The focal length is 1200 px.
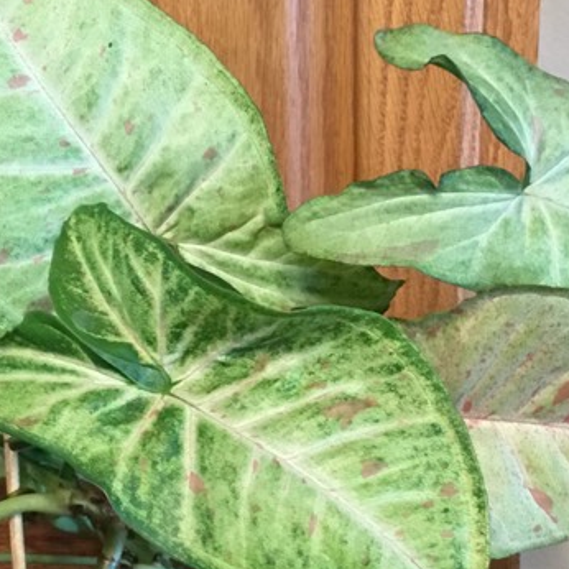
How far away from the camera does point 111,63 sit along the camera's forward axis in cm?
47

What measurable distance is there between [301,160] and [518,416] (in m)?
0.32

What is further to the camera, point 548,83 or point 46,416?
point 548,83

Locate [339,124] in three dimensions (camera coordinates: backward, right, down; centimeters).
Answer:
(-80, 4, -10)

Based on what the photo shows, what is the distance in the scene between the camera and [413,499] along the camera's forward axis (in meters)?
0.39

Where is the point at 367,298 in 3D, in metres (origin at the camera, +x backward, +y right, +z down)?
(-0.51, 0.03, 0.01)

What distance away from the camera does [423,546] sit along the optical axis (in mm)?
379

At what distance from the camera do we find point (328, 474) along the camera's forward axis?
0.41 m

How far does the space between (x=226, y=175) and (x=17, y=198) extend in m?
0.09

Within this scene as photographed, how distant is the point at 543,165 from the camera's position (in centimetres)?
54

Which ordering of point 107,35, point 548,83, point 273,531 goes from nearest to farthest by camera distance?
point 273,531
point 107,35
point 548,83

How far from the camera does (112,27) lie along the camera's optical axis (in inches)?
18.4

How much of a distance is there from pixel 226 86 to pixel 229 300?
0.11m

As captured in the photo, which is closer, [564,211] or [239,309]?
[239,309]

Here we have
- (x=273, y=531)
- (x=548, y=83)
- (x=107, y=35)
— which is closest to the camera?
(x=273, y=531)

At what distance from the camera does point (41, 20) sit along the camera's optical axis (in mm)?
459

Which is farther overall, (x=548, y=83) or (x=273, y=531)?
(x=548, y=83)

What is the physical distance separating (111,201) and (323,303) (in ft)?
0.33

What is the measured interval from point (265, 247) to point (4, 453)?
10.1 inches

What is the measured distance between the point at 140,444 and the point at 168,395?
0.10 feet

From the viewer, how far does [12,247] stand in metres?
0.46

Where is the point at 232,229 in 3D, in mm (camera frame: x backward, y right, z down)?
(-498, -22, -23)

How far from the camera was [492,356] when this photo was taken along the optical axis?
0.52m
